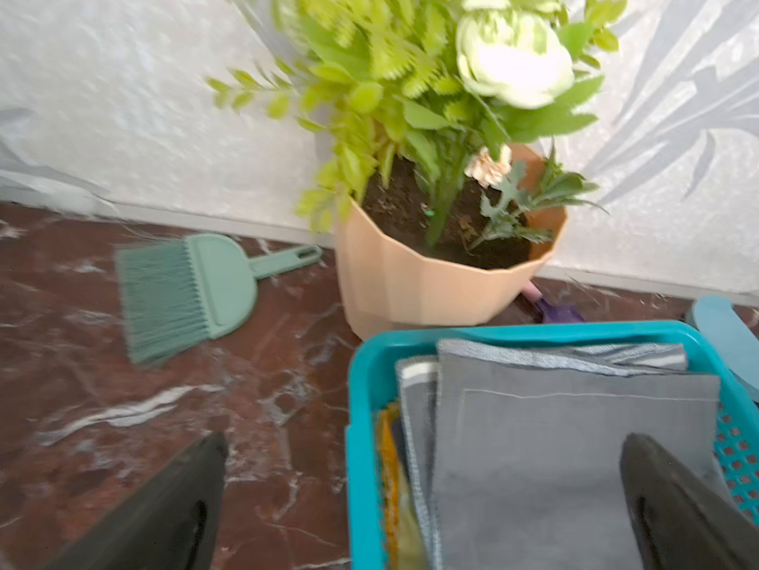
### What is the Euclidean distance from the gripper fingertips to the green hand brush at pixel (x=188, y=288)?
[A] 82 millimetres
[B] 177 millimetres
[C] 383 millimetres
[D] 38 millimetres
[C]

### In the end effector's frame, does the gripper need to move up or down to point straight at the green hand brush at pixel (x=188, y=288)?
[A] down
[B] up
[A]

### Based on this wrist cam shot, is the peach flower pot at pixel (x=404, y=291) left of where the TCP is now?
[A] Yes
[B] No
[A]

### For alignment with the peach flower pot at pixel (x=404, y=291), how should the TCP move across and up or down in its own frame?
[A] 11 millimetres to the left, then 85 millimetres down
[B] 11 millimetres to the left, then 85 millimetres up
[A]

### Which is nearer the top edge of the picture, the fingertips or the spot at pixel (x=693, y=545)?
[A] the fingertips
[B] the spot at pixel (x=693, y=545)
[A]

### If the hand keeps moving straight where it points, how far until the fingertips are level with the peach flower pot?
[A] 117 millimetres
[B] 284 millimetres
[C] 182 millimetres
[C]

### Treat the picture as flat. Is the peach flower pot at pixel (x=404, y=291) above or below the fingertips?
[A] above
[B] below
[A]

